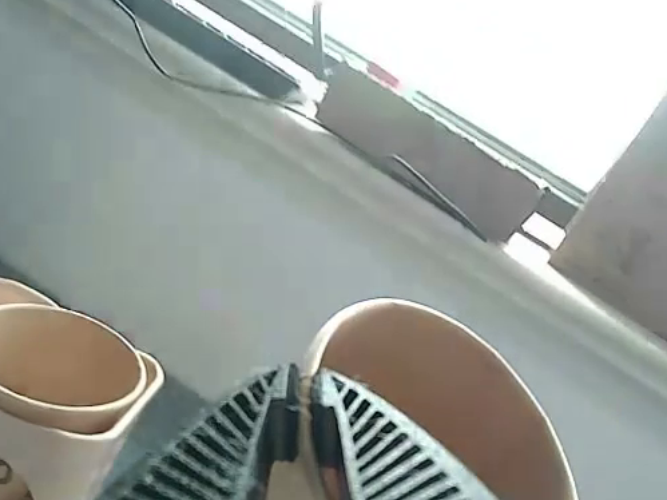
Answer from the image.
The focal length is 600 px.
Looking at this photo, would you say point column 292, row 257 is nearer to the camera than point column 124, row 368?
No.
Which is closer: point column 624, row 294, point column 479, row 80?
point column 624, row 294
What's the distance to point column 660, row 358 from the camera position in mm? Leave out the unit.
496
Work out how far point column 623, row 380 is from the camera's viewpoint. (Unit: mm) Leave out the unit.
505
